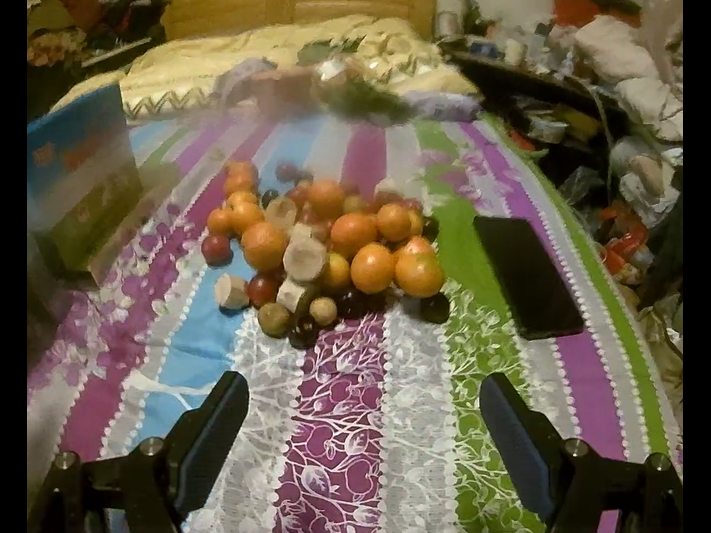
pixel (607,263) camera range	1.11 m
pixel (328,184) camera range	0.34 m
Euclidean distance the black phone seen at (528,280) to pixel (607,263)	1.20 m
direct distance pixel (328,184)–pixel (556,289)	0.25 m
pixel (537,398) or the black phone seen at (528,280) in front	pixel (537,398)
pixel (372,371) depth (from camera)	0.24 m
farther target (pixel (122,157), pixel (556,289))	pixel (122,157)
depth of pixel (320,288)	0.27 m
